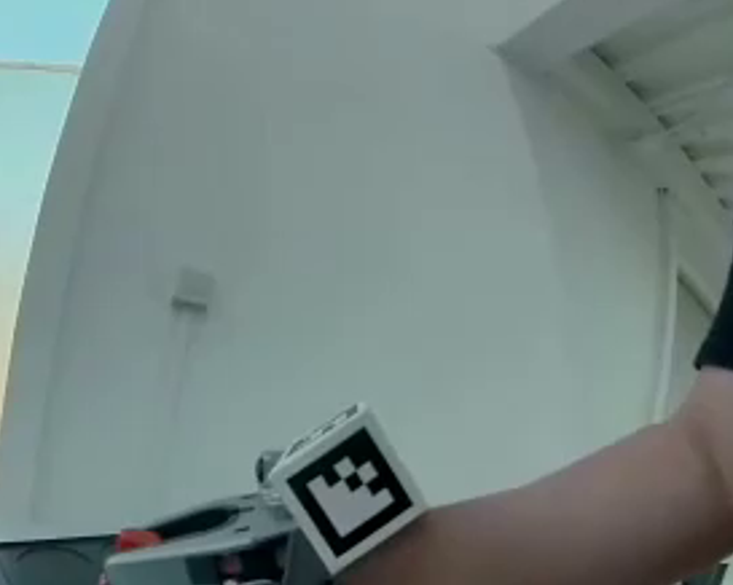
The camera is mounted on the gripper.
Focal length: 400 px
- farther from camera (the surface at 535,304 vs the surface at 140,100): The surface at 535,304.
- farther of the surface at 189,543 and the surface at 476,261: The surface at 476,261.
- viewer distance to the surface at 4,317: 882 mm.
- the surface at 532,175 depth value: 1497 mm.
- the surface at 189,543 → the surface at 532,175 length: 1567 mm.
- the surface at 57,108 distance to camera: 1082 mm.
